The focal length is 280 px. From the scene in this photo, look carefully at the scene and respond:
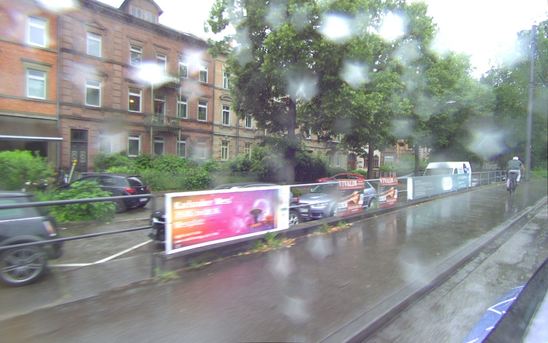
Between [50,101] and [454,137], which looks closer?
[50,101]

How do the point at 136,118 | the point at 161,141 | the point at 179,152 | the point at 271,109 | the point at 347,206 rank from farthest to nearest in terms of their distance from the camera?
the point at 179,152 > the point at 161,141 > the point at 136,118 > the point at 271,109 > the point at 347,206

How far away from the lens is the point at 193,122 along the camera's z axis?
2720 cm

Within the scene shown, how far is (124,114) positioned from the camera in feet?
75.5

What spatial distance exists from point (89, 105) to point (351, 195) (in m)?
22.0

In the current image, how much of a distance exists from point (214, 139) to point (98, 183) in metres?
18.9

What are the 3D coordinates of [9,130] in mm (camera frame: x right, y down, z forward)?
(-15644, -2179, 17020)

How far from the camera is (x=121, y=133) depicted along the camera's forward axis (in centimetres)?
2297

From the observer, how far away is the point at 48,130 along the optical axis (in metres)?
18.2

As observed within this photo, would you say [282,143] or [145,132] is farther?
[145,132]

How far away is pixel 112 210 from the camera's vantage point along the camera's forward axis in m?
10.1

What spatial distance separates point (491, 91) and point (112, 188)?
116ft

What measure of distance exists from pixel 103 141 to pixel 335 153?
1232 inches

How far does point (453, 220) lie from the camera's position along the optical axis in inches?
265

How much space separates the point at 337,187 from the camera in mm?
6528

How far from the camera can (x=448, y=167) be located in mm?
20513

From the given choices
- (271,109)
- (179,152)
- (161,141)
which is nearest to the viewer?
(271,109)

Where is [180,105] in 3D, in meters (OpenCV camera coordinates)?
(-8.59, -5.71, 27.03)

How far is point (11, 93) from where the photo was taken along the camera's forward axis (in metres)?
18.4

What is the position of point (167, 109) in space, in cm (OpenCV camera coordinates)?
(-925, -507, 2544)

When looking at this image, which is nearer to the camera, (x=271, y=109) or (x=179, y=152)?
(x=271, y=109)

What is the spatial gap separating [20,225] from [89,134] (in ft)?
65.0

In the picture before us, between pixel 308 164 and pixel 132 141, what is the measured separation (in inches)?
638
